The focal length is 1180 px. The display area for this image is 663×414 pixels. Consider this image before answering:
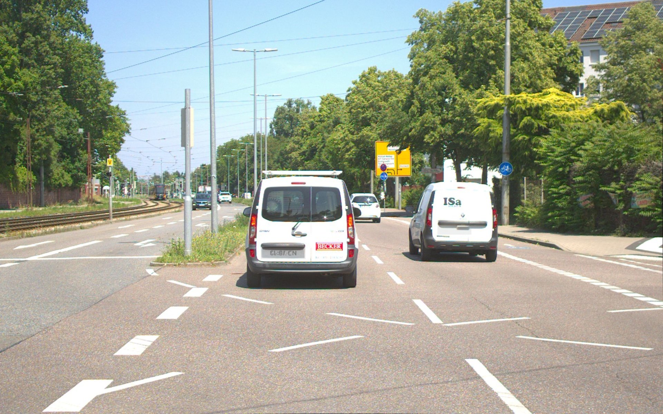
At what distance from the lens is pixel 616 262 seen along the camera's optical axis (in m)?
27.1

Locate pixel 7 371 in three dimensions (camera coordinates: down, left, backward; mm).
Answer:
(1425, 2744, -10072)

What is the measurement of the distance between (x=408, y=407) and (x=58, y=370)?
3.37 metres

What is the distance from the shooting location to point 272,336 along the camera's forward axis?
12427 mm

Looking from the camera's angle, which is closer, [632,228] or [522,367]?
[522,367]

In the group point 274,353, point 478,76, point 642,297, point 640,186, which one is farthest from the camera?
point 478,76

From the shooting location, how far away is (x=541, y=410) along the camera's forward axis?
8272 millimetres

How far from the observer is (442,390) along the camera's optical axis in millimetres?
9022

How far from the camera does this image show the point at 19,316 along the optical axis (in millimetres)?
14375

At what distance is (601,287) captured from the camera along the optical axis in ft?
63.5

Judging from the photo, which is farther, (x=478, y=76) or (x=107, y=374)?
(x=478, y=76)

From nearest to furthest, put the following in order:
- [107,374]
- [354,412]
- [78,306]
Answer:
[354,412] < [107,374] < [78,306]

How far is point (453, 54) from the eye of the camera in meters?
79.3

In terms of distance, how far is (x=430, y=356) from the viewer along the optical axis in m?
10.9

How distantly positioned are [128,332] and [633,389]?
574 cm

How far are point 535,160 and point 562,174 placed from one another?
29.2 ft

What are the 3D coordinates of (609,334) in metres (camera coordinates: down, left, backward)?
(1.42, -3.04, -12.84)

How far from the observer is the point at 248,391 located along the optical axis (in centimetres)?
905

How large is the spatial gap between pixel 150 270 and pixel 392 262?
5.89 metres

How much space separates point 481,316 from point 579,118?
3717cm

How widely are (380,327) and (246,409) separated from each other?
16.7 feet

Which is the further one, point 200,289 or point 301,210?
point 301,210

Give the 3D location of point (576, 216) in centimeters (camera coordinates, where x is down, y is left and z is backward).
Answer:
(49, -878, -4205)
